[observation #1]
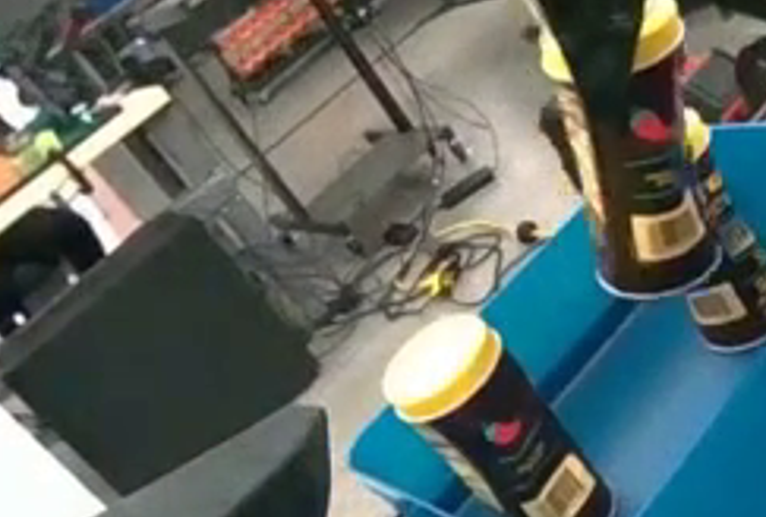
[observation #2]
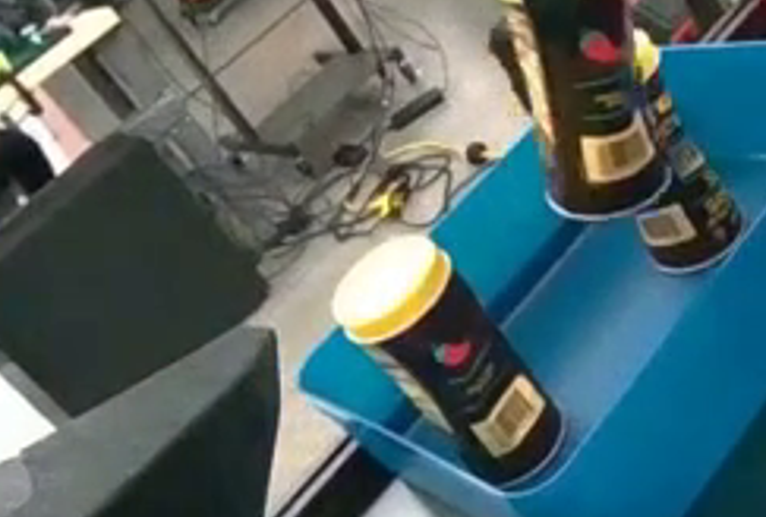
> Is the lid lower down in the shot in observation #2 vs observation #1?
no
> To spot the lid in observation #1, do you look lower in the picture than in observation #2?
yes
